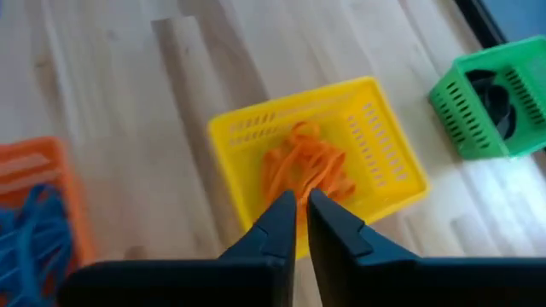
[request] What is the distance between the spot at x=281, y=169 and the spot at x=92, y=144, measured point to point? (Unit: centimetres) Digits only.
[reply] 16.0
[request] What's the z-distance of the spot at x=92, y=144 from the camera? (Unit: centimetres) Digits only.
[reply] 22.9
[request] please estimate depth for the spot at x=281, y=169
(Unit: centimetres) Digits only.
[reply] 24.2
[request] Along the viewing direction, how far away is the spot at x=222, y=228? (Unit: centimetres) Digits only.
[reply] 23.4
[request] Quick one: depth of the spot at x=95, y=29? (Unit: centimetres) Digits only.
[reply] 25.9
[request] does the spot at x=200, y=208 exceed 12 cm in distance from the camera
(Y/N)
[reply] Y
